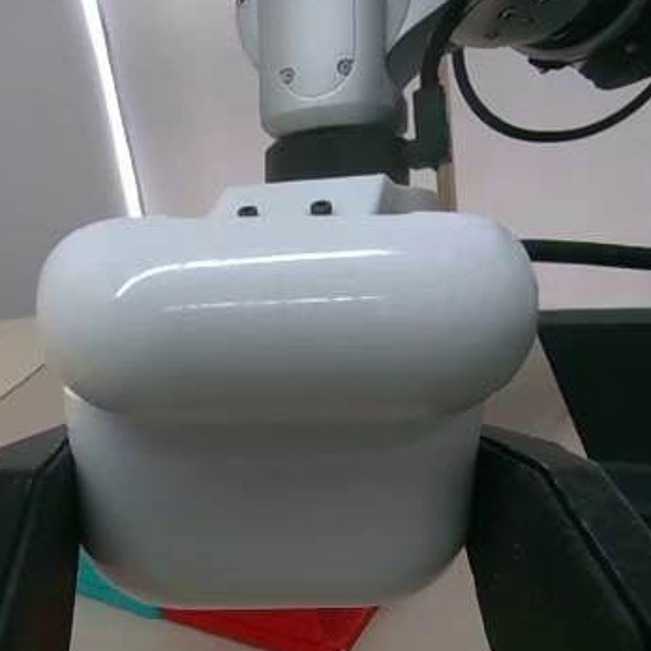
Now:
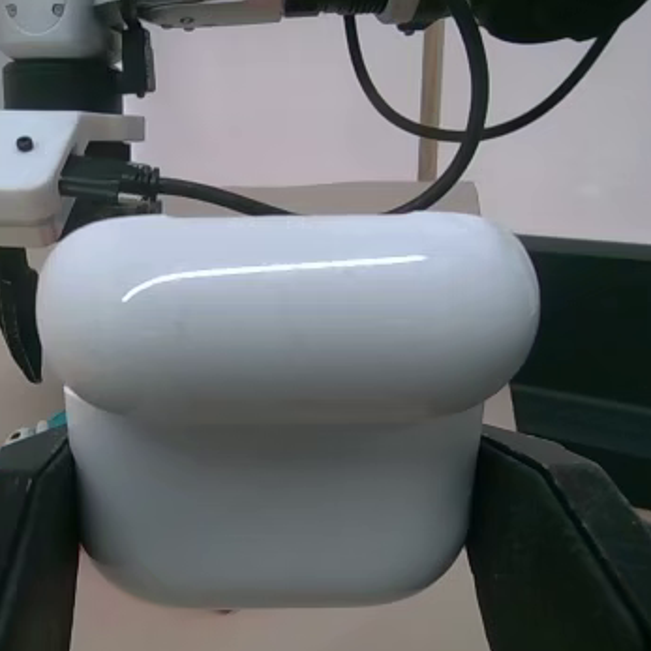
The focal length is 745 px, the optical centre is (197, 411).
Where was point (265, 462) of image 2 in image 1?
moved
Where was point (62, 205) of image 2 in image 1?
hidden
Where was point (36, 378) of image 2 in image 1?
hidden
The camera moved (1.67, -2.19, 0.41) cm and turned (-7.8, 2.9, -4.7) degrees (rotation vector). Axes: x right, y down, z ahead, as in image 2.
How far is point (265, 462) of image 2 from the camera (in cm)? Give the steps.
Same point in image 1: it moved, so can't triangulate
Depth by eye ≈ 8.3 cm
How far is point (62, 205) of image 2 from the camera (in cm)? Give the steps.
Same point in image 1: hidden, so can't triangulate
Depth by eye ≈ 23.9 cm
